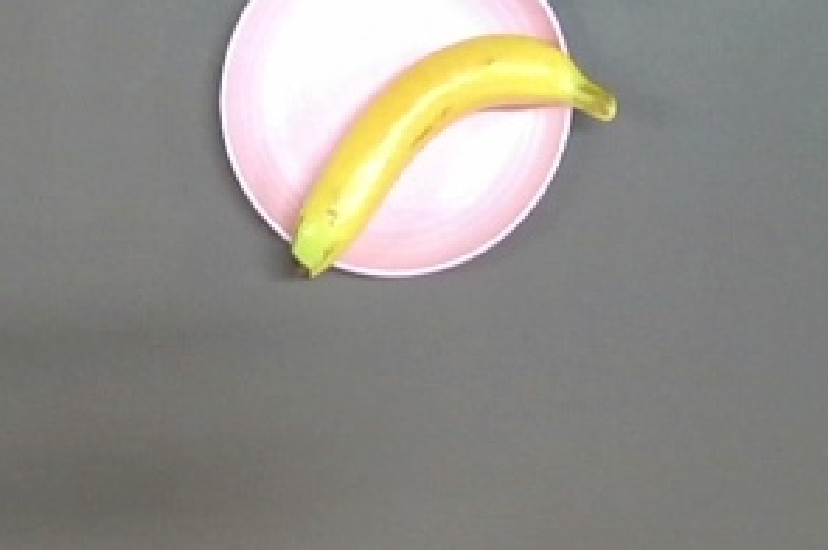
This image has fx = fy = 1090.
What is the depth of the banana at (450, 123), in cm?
58.9
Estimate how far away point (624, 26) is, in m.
0.62
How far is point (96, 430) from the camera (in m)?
0.67
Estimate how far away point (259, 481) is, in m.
0.68
